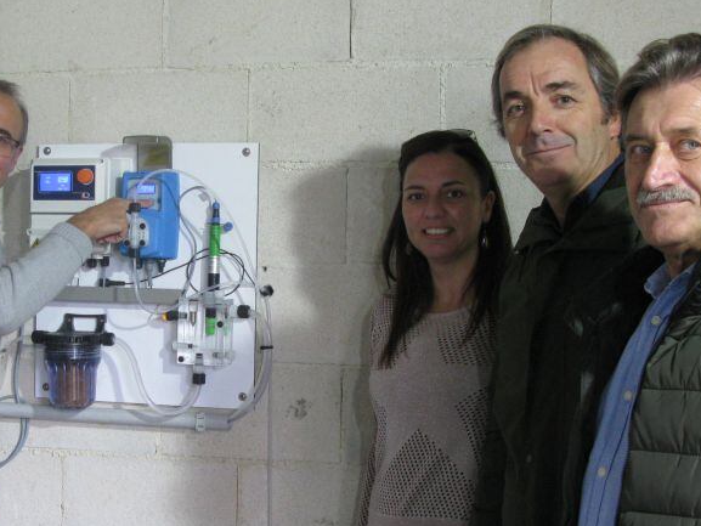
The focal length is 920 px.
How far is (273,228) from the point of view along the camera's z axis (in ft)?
7.00

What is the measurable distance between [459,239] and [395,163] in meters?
0.34

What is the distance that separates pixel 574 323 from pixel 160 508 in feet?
3.95

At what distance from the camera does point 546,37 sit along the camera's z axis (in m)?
1.61

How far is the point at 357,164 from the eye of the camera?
2100mm

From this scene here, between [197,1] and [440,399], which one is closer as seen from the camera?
[440,399]

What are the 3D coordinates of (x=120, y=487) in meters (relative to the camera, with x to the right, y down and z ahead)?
(-0.55, 0.54, 2.14)

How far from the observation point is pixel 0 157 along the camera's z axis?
1.88 meters

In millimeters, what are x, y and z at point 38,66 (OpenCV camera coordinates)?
(-761, -480, 2229)

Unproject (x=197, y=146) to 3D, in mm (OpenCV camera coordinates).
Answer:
(-356, -270, 2141)

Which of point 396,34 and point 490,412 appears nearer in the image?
point 490,412

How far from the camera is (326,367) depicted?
2103 millimetres

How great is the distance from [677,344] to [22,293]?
1.18 metres

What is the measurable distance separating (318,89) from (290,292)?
46 cm

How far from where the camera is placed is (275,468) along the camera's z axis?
2.10 meters

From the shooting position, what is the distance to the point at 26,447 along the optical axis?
218 cm

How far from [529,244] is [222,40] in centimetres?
97

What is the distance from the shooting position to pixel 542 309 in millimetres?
1468

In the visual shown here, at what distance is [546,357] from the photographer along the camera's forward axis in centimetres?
144

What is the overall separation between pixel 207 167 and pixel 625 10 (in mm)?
955

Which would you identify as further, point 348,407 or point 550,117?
point 348,407
